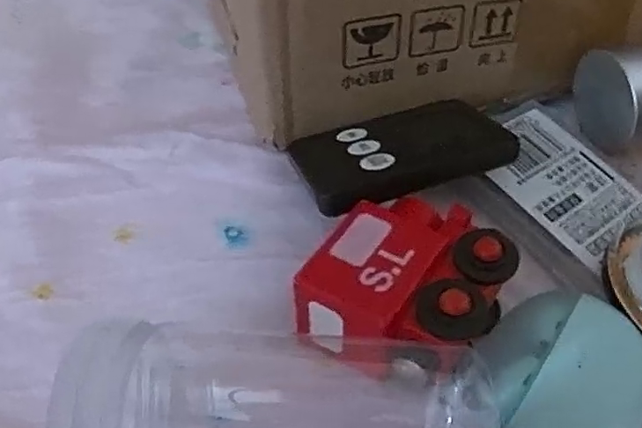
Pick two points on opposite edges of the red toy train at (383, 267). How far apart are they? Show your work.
Actual span ≈ 5.6 cm
Opposite edges: (304, 264), (513, 274)
Span in pixels = √((513 - 304)² + (274 - 264)²) = 209 px
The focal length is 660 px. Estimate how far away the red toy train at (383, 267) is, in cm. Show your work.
Distance = focal length · actual span / span in pixels = 660 · 5.6 / 209 = 17.7 cm
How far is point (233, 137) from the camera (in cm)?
24.0
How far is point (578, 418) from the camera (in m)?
0.150
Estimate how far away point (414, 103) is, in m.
0.231
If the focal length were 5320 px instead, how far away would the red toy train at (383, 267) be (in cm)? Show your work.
Distance = focal length · actual span / span in pixels = 5320 · 5.6 / 209 = 142.5 cm
